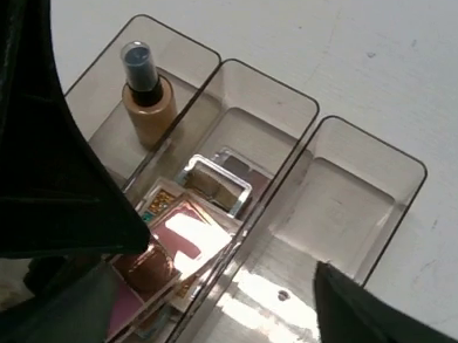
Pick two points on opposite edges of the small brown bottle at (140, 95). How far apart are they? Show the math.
True span ≈ 3.6 cm
Edge pixels: (123, 103), (170, 83)
Apparent span = sqrt((170 - 123)^2 + (103 - 83)^2) = 51 px
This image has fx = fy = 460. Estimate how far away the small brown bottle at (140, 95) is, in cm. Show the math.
Distance from the camera = focal length * true span / apparent span = 460 * 3.6 / 51 = 32.5 cm
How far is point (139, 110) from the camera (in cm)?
31.8
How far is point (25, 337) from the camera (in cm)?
9.0
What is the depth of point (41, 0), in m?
0.152
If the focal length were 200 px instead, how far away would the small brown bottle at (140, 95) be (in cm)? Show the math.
Distance from the camera = focal length * true span / apparent span = 200 * 3.6 / 51 = 14.1 cm
